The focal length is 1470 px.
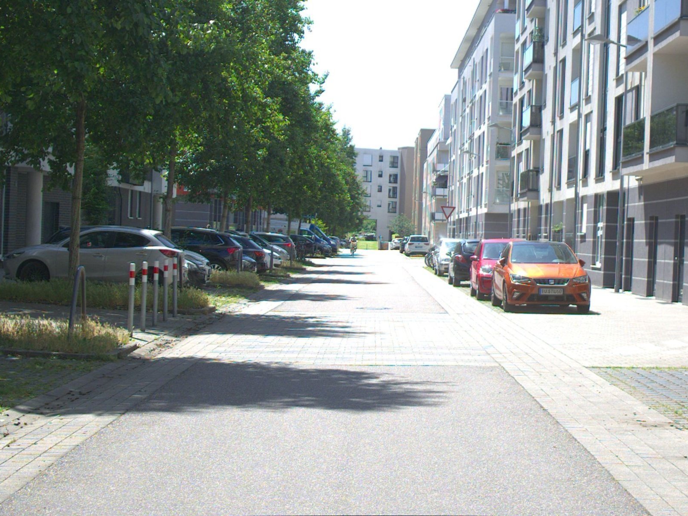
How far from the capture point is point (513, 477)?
9.23 m

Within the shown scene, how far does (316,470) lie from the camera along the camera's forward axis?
31.4 ft

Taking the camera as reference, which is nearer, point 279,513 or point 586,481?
point 279,513

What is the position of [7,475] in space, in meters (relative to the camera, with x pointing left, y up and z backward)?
(2.08, -1.34, -9.15)

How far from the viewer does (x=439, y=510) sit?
8.17 metres

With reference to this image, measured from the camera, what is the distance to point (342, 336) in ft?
71.8

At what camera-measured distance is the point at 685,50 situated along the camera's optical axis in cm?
3570

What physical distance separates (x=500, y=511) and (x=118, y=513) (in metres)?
2.09

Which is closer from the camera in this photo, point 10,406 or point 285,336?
point 10,406

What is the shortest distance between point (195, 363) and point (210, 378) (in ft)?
6.16

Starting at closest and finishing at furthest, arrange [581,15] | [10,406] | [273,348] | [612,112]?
[10,406] → [273,348] → [612,112] → [581,15]

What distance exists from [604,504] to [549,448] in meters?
2.12

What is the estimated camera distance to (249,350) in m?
19.2

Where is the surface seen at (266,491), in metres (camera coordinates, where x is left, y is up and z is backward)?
(0.46, -1.38, -8.76)

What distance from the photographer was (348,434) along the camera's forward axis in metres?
11.2

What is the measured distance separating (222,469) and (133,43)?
1011 centimetres

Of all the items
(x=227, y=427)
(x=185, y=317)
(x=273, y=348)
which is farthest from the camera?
(x=185, y=317)

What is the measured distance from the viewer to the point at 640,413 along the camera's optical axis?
1284cm

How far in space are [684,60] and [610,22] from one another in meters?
13.9

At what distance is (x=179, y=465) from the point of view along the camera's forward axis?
9.60m

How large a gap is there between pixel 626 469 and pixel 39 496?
376 cm

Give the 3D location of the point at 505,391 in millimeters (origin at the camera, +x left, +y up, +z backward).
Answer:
(-1574, -1295, -14341)

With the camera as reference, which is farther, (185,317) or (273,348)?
(185,317)
